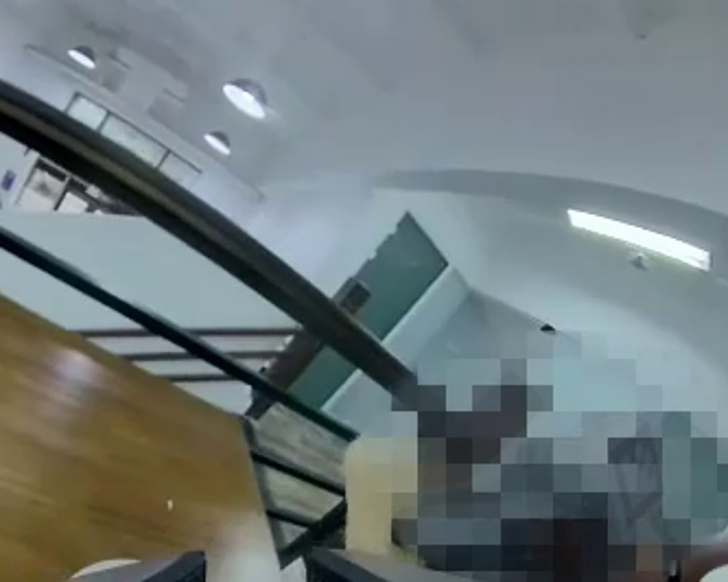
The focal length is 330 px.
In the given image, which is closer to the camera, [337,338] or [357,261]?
[337,338]

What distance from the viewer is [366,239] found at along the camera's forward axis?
3537 mm

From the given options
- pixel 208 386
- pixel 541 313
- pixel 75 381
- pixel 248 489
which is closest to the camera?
pixel 75 381

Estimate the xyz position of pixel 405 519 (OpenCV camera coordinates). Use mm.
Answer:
(33, 133, 173)

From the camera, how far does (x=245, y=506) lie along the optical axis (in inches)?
14.03

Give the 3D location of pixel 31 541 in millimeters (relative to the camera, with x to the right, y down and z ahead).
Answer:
(-241, 177, 114)

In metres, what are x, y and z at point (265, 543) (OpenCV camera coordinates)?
(-0.106, 0.311, 0.318)

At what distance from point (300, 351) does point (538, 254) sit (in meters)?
2.744

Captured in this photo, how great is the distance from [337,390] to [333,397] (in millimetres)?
92

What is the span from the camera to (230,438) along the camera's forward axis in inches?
18.92

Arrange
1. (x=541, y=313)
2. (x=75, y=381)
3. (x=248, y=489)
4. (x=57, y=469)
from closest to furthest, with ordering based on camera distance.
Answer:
(x=57, y=469)
(x=75, y=381)
(x=248, y=489)
(x=541, y=313)

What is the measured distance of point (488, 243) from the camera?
3961 millimetres

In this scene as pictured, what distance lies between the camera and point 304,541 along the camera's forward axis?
917mm

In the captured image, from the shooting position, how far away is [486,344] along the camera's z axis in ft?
11.680

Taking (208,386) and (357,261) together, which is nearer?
(208,386)

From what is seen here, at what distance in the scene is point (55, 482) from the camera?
0.175 metres

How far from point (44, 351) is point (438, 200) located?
12.348 ft

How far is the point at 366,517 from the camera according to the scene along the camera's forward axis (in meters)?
0.179

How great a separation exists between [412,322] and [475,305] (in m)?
0.751

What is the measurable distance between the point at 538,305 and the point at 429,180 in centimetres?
177.0

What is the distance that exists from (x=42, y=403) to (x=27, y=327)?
161mm

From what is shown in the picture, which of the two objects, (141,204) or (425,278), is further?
(425,278)

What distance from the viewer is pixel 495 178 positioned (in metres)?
1.990
